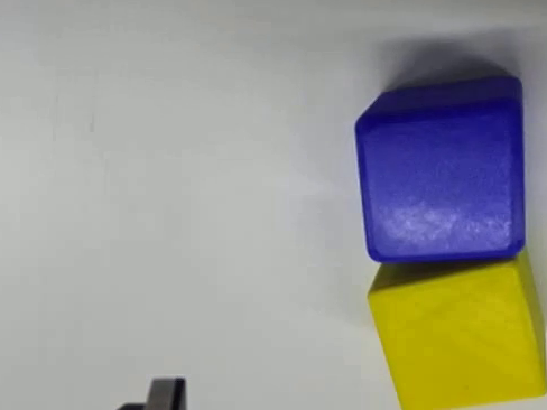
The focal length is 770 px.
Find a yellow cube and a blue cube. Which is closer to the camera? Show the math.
Yellow cube: pixel (455, 309), depth ≈ 25.0 cm
Blue cube: pixel (439, 130), depth ≈ 22.7 cm
Comparison: 22.7 < 25.0
Answer: blue cube
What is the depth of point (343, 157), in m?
0.293
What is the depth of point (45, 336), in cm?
37.7
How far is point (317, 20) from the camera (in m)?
0.276
